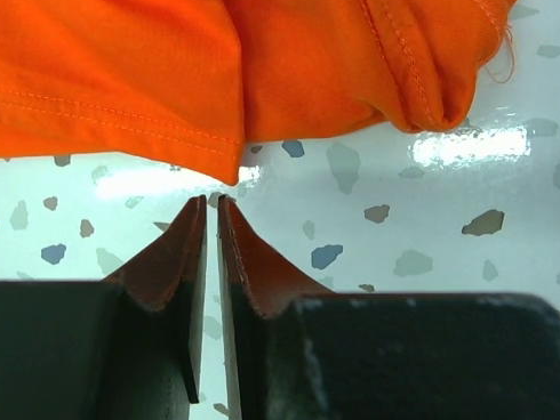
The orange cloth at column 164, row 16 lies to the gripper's left.
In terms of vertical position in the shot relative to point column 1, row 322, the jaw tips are further up.
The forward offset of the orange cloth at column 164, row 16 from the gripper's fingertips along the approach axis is 7 centimeters.
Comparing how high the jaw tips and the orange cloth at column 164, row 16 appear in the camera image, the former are lower.
